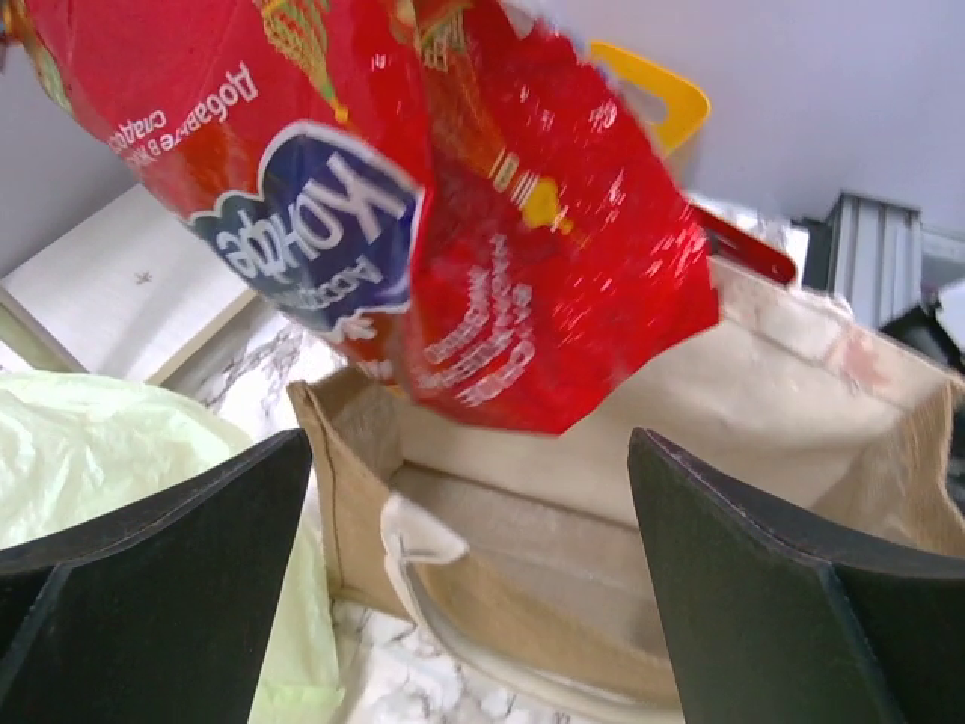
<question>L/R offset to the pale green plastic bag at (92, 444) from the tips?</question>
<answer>The TCP must translate sideways to align with the pale green plastic bag at (92, 444), by 0.212 meters to the left.</answer>
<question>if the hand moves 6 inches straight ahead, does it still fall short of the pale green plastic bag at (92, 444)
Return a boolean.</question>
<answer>false</answer>
